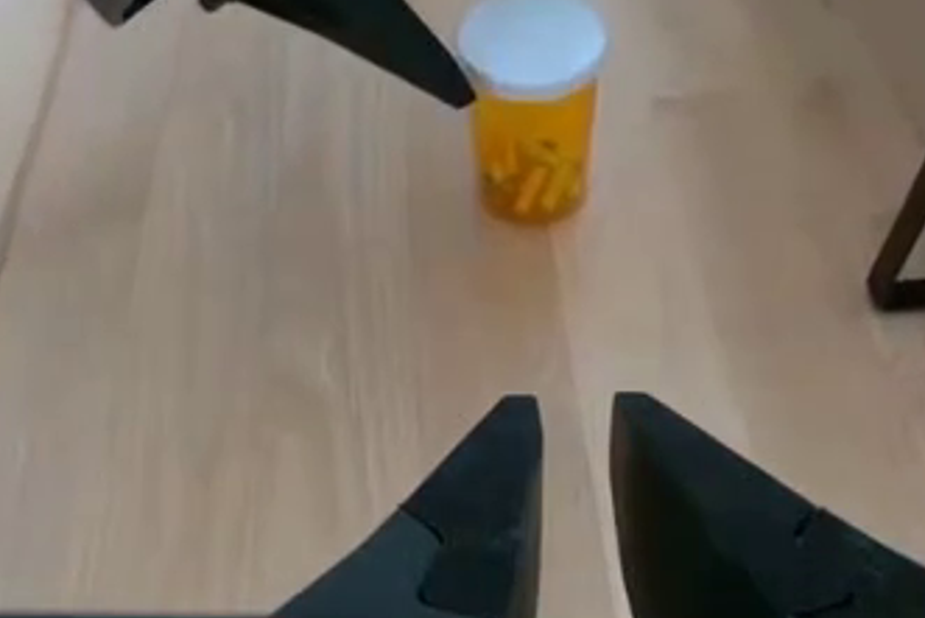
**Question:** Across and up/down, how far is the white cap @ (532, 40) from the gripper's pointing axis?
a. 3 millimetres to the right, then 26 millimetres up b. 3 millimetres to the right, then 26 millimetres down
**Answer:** a

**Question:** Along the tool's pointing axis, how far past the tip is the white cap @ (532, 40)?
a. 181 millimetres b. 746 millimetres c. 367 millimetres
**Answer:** a

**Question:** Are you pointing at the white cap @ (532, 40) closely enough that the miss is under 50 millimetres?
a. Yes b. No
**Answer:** a

